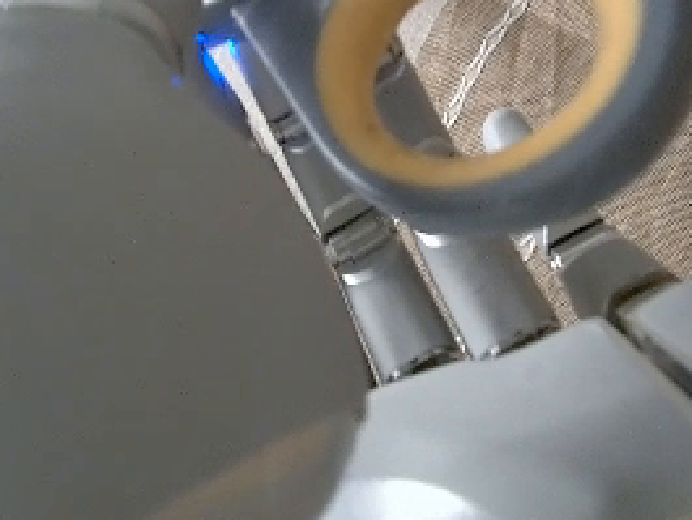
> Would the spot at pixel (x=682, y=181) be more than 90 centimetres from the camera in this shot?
nope
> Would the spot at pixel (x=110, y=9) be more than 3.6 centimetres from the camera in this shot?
yep
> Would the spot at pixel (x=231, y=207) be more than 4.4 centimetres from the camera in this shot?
yep
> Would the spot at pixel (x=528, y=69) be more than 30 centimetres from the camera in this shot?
yep
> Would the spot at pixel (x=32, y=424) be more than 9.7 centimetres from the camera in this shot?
nope
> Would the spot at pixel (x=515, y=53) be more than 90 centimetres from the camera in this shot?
nope
